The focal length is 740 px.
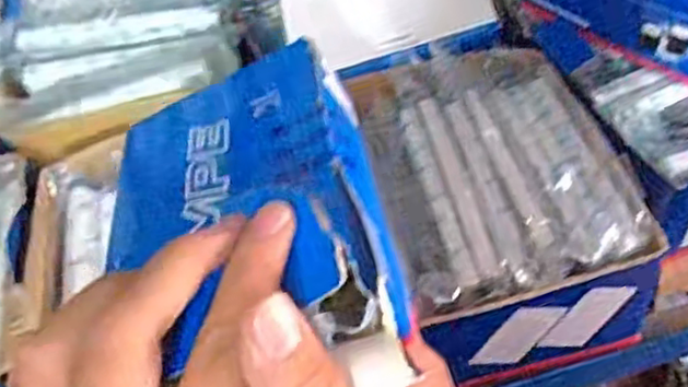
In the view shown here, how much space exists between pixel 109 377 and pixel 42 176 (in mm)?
233

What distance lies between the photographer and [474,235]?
1.147 ft

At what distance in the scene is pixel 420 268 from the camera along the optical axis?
339mm

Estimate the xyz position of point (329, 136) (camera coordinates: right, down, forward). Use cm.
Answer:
(-0.5, -2.1, 26.5)

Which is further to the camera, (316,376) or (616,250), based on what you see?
(616,250)

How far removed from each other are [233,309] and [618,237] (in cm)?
19.1

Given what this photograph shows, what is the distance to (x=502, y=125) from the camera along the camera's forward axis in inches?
15.38

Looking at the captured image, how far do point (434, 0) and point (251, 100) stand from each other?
0.172 metres

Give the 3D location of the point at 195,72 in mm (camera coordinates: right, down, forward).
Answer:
(-86, -71, 434)

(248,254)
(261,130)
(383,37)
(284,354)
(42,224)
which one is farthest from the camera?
(383,37)

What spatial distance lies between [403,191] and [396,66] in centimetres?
8.5

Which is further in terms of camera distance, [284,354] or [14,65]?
[14,65]

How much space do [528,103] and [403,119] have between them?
6.9cm

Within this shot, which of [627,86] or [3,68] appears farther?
[3,68]

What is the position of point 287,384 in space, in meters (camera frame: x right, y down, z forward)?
(-0.015, 0.050, 0.196)

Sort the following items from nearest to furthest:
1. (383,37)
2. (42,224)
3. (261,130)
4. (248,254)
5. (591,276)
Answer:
(248,254) → (261,130) → (591,276) → (42,224) → (383,37)

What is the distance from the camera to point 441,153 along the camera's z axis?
0.385 metres

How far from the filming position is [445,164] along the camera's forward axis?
381 millimetres

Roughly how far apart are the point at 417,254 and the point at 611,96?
0.142 meters

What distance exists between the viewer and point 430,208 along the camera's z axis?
1.192 ft

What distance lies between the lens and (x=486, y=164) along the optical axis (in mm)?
376

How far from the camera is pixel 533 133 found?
0.382 m

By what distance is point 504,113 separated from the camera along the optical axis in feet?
1.295
